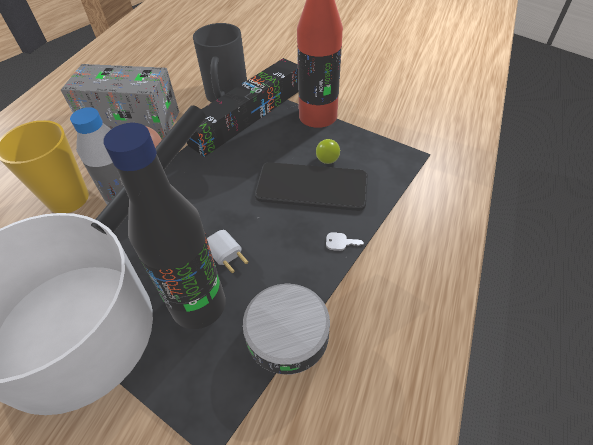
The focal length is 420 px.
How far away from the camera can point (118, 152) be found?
0.269 meters

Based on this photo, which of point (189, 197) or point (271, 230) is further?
point (189, 197)

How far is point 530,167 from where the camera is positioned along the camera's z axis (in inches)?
71.85

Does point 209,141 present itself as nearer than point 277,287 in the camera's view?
No

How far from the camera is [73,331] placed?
0.435m

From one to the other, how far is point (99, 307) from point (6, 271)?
9.9cm

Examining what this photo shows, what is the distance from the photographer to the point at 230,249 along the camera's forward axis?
0.479 metres

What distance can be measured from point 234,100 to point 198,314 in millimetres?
336

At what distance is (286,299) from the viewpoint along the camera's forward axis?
41.9 centimetres

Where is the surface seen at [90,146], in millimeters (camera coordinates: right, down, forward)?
(-231, -85, 469)

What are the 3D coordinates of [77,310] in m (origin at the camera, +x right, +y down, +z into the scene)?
(-0.238, 0.095, 0.451)

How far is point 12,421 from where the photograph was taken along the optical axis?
38.6 centimetres

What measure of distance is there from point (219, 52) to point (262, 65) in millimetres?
155

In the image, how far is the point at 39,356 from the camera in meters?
0.419

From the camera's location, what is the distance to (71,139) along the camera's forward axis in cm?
64.4

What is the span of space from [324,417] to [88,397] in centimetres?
21.8

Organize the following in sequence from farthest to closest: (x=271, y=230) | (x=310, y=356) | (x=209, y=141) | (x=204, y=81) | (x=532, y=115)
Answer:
(x=532, y=115)
(x=204, y=81)
(x=209, y=141)
(x=271, y=230)
(x=310, y=356)
